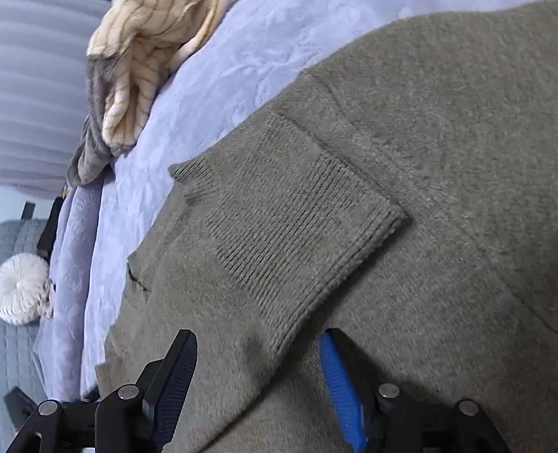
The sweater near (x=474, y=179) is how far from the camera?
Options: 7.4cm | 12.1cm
7.4cm

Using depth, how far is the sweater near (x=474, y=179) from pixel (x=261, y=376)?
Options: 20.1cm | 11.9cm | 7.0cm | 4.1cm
11.9cm

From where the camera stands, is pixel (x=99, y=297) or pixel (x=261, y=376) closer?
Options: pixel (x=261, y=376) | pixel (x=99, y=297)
pixel (x=261, y=376)

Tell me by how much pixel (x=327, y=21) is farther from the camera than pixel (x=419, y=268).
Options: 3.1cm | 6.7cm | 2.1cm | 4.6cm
4.6cm

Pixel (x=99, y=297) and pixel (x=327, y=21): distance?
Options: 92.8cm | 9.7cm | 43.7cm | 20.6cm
43.7cm

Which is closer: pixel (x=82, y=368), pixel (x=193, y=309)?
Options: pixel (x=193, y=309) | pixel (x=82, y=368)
pixel (x=193, y=309)

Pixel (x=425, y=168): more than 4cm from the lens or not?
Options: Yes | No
Yes

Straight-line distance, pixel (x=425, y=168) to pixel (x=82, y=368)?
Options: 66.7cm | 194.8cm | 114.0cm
66.7cm

